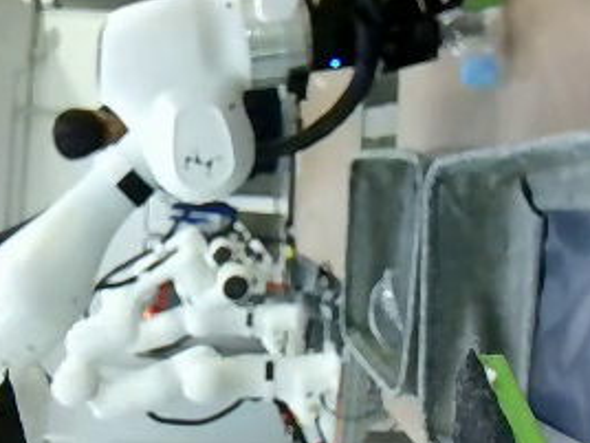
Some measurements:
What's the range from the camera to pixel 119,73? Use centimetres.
about 64.1 centimetres

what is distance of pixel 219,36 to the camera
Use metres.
about 0.638 metres

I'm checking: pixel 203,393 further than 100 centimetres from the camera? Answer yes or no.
yes

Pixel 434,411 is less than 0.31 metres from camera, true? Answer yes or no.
no

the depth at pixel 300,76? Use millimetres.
about 680 millimetres

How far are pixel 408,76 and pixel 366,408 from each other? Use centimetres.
about 112.2 centimetres

